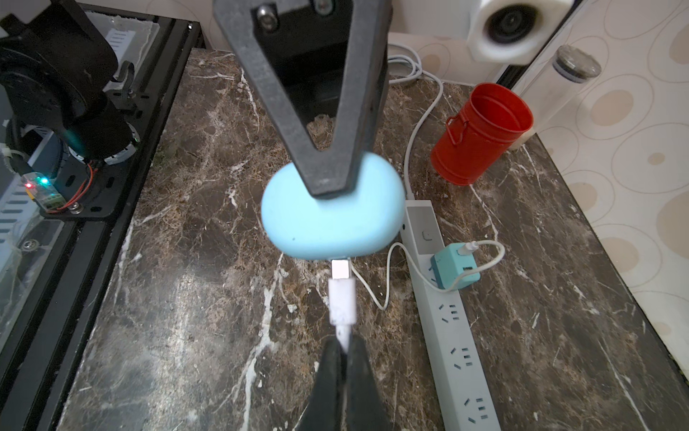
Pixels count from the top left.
the bucket at <491, 128> physical width - 0.085 metres
closer: the white power strip at <467, 409> or the bucket at <491, 128> - the white power strip
